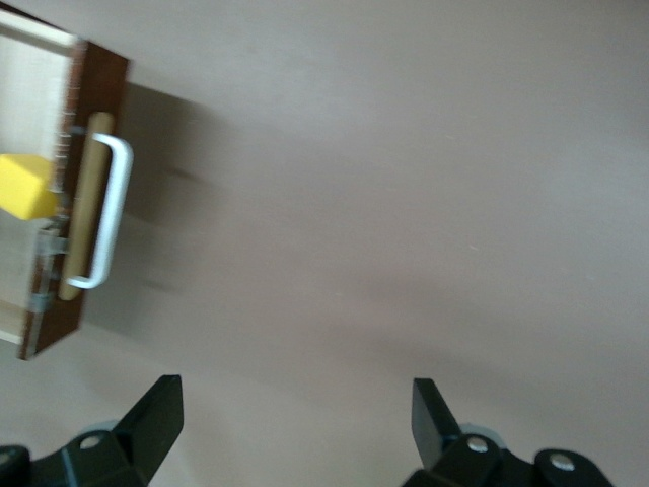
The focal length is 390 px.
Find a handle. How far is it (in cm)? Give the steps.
Pixel: (102, 219)
Edges: (89, 289), (115, 135)
Apparent span = √((115 − 89)² + (289 − 135)²) = 156 px
Real span ≈ 16.4 cm
Depth = focal length × real span / apparent span = 390 × 16.4 / 156 = 41.0 cm
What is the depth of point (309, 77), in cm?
49.3
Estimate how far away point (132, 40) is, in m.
0.510
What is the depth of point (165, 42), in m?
0.506
